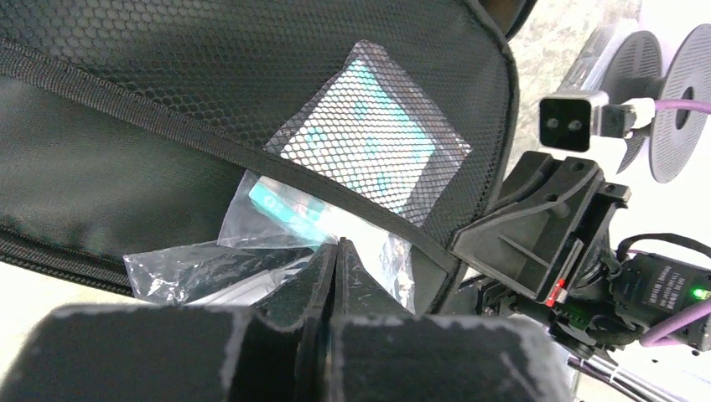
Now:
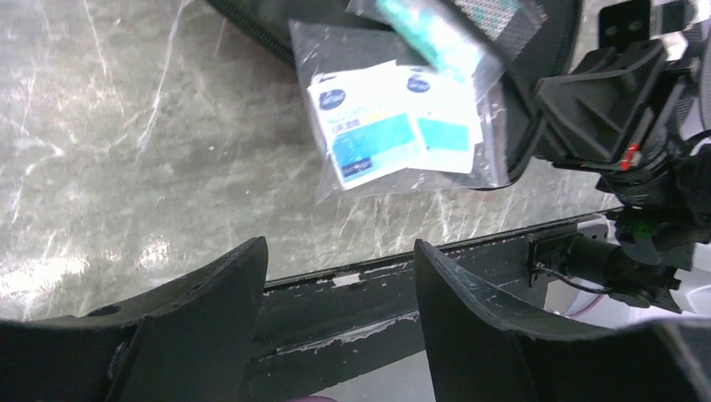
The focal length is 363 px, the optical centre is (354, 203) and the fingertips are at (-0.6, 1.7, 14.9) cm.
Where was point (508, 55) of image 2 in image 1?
[417, 221]
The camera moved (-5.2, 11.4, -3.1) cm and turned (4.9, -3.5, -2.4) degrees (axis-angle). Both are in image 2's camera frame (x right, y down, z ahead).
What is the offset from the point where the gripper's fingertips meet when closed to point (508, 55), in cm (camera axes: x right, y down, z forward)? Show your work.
Match in image 1: (417, 221)
Lens distortion: small
Corrected for the turn = (417, 221) rotated by (-4.9, 3.5, 2.4) degrees = (439, 256)
Parallax in y = 256 - 55 = 201 px
Pixels from centre = 256 - 203 = 53 px
Depth = (focal length * move down - pixels from centre * move ahead) / parallax = (363 * 11.4 - 53 * (-3.1)) / 201 = (4138.2 - (-164.3)) / 201 = 4302.5 / 201 = 21.4 cm
Right of the camera = (x - centre x) * depth / focal length = (508 - 354) * 21.4 / 363 = 9.1 cm
Down from the camera = (y - centre y) * depth / focal length = (55 - 203) * 21.4 / 363 = -8.7 cm
From the fingertips = (right, down, depth) - fingertips = (9.1, -8.7, 21.4) - (-0.6, 1.7, 14.9) = (9.7, -10.4, 6.5) cm
Is that point where the fingertips would close? no
